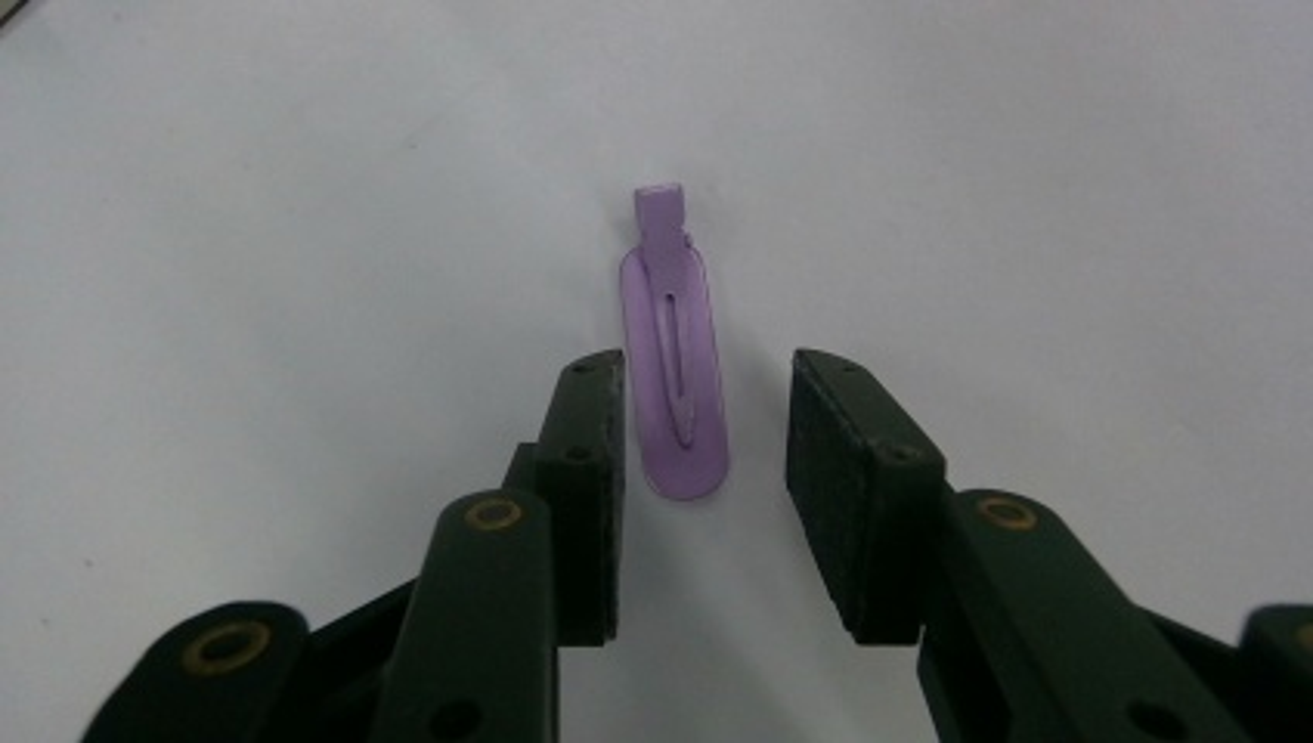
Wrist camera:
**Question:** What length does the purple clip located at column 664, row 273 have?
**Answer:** Maybe 2.1 inches.

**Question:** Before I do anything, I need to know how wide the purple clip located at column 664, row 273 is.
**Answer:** The purple clip located at column 664, row 273: about 0.6 inches.

